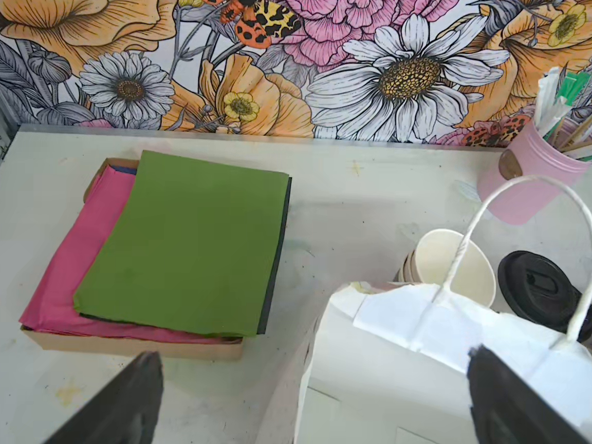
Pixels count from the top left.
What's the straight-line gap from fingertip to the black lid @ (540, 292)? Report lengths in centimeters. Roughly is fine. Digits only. 39
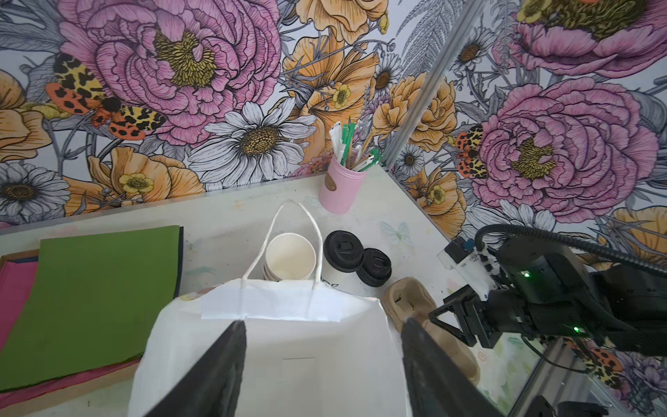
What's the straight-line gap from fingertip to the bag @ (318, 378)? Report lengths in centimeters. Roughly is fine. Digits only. 41
